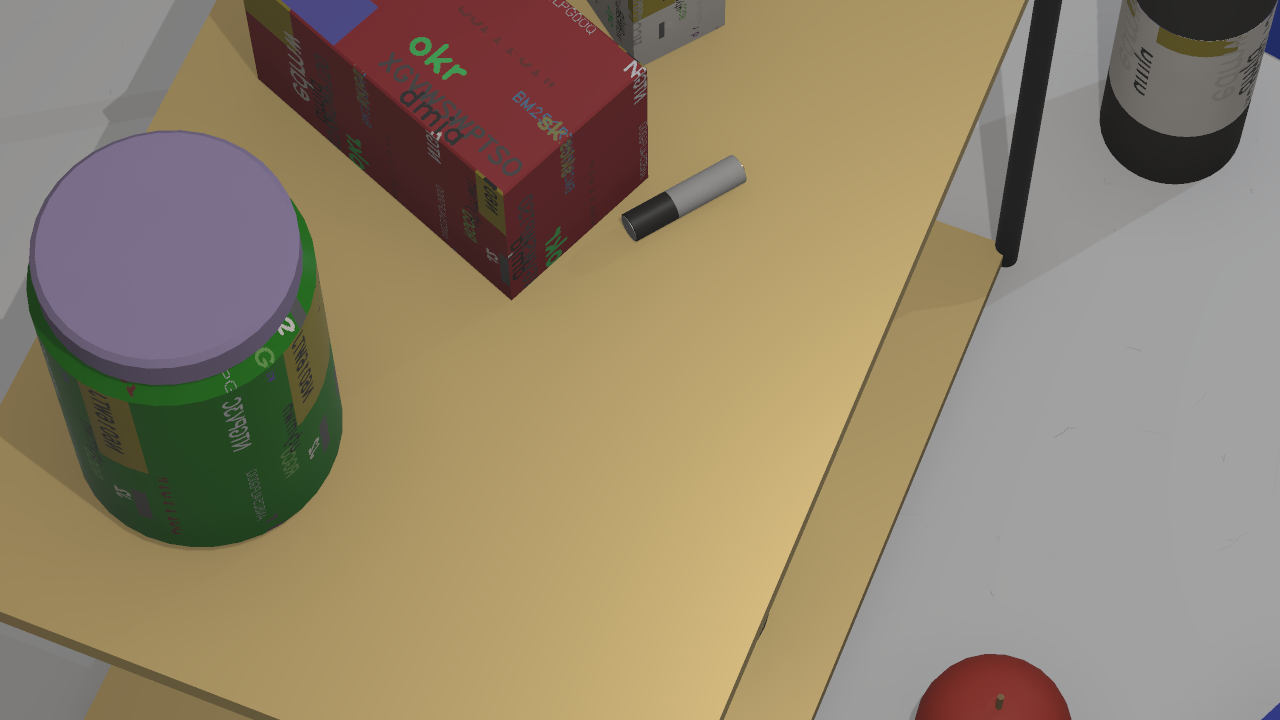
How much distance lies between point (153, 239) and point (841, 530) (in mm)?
448

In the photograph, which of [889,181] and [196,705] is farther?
[196,705]

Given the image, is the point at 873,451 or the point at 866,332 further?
the point at 873,451

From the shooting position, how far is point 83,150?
5.276ft

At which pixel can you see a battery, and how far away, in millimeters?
[683,198], 1286 millimeters

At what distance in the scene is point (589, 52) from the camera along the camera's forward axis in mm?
1238

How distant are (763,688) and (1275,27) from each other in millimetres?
1108

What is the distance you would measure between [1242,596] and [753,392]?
0.330 m

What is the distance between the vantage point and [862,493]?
152.4 centimetres

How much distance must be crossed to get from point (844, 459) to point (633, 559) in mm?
305

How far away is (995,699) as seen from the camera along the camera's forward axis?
56.51 inches

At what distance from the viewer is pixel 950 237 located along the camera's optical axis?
62.02 inches

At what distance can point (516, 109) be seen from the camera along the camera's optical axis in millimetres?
1229

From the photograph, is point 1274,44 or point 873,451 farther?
point 1274,44

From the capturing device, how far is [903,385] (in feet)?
5.069

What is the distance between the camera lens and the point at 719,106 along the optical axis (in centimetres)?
131.4

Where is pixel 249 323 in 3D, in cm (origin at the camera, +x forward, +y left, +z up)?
(113.1, 11.6, 1.1)

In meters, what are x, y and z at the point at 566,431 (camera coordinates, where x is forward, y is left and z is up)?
(1.259, 0.024, -0.024)
